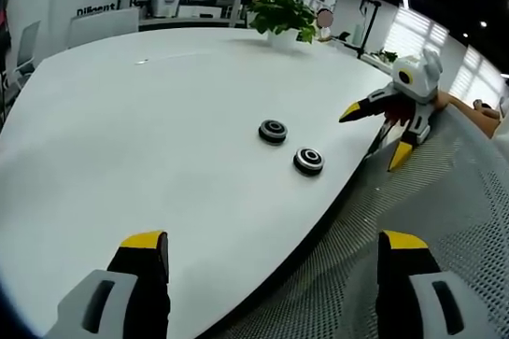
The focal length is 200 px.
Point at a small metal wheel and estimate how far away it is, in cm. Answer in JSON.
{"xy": [309, 162], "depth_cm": 26.3}
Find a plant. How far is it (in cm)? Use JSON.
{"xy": [280, 14], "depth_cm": 76.1}
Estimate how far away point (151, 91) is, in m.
0.324
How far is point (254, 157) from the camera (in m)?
0.266
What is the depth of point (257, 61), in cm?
63.1
